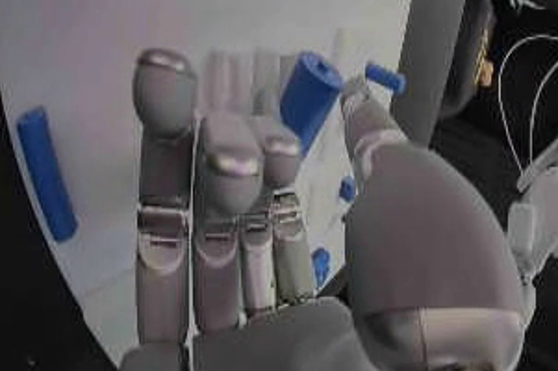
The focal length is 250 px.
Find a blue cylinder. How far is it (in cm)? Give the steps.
Pixel: (314, 88)
Opposite edges: (284, 91), (327, 112)
Size in the image = sqrt((327 - 284)**2 + (112 - 91)**2) = 48 px
Physical size ~ 3.1 cm
Distance = focal length * physical size / size in the image = 250 * 3.1 / 48 = 16.1 cm
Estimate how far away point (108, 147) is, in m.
0.099
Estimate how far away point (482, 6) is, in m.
1.199
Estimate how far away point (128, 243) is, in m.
0.121
